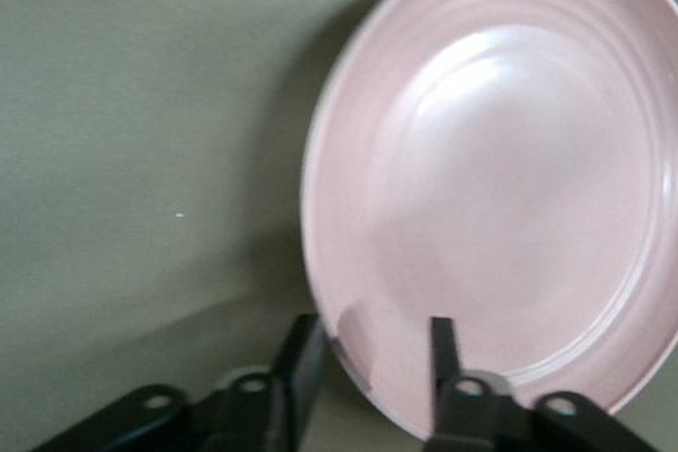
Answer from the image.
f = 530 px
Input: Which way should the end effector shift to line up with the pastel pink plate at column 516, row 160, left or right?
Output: right
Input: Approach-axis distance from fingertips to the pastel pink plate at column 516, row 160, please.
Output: around 6.0 centimetres
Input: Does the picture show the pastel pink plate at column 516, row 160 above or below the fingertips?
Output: above
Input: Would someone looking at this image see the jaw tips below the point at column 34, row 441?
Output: no
